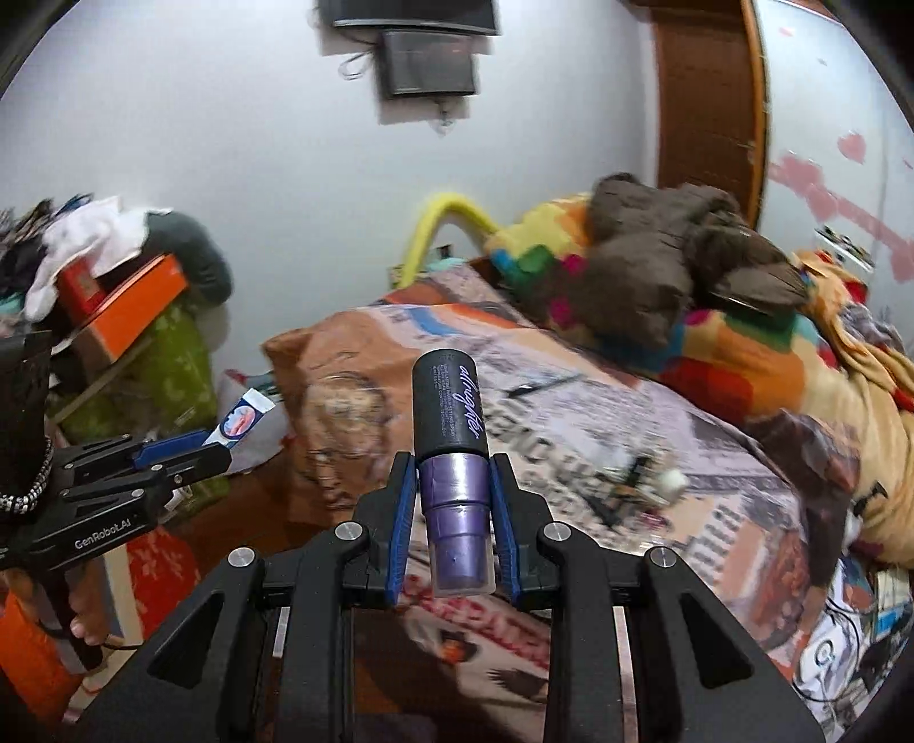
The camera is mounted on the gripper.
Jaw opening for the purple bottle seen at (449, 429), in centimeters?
2.2
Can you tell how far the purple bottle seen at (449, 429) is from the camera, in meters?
0.114
